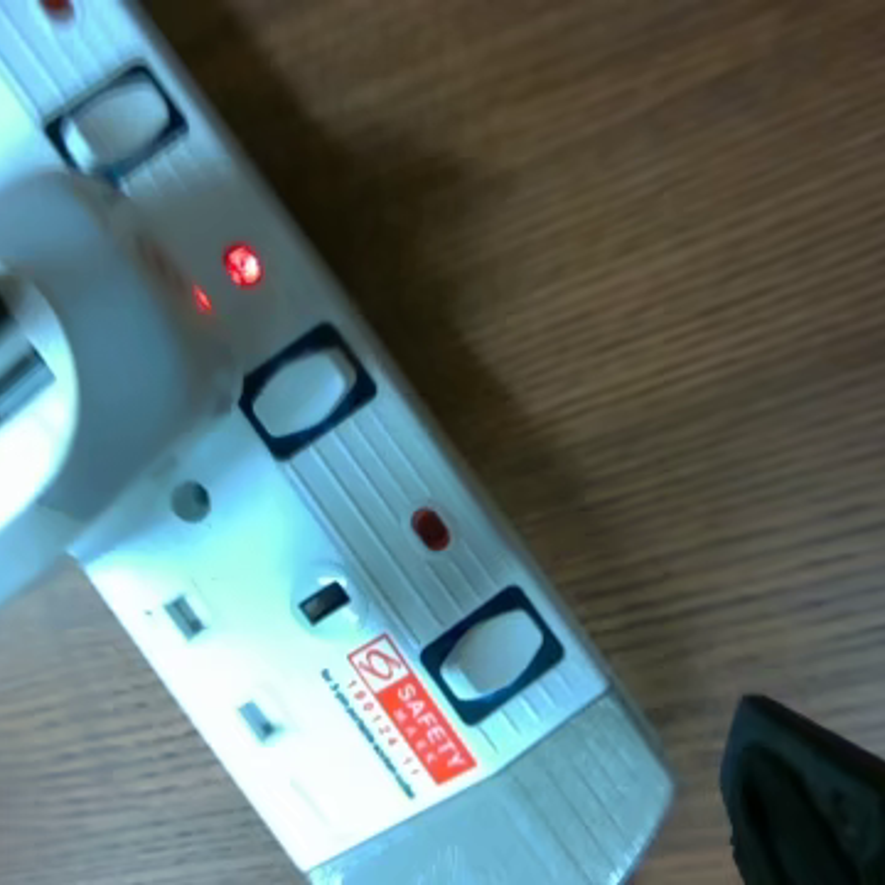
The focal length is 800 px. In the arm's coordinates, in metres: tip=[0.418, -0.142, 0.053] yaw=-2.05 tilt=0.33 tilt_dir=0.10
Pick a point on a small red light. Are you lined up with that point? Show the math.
Small red light: pixel (242, 261)
Spot straight below the gripper: (386, 613)
Error right in the image ≈ -0.026 m
Error up in the image ≈ 0.057 m
Image right, in the arm's axes = (cos(yaw), sin(yaw)) = (cos(-2.05), sin(-2.05)) = (-0.461, -0.887)
Image up, in the arm's axes = (-sin(yaw), cos(yaw)) = (0.887, -0.461)
Move = error right × image right + error up × image up = -0.026 × (-0.461, -0.887) + 0.057 × (0.887, -0.461) = (0.063, -0.003) m
New position = tip + move = (0.418, -0.142) + (0.063, -0.003) = (0.481, -0.145) m
Distance to move = √(0.063² + (-0.003)²) = 0.063 m
Lined up (within 0.02 m)? 0.063 ≥ 0.02, so no
